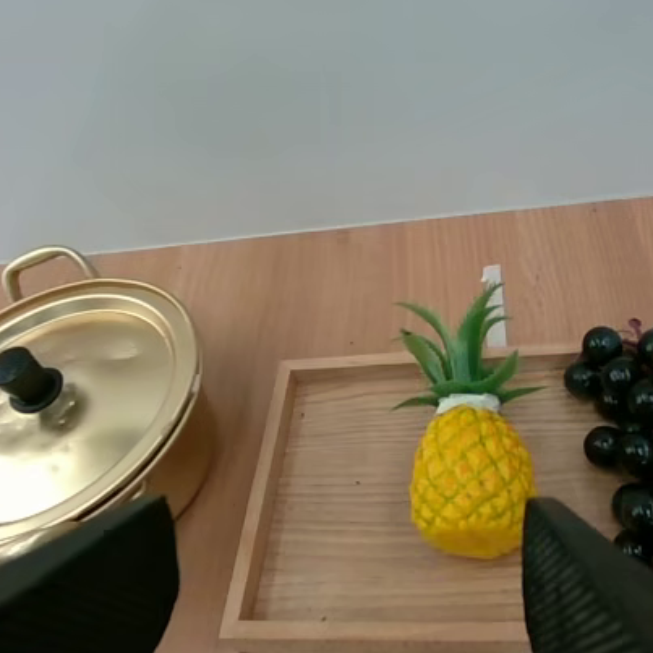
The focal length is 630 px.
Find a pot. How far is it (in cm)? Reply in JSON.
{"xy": [64, 412], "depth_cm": 31.2}
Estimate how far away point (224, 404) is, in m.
0.396
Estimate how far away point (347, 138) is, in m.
0.425
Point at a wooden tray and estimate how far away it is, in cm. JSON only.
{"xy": [337, 574], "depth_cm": 30.7}
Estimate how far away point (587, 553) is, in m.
0.090
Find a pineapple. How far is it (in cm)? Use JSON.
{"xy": [473, 470], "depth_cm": 26.6}
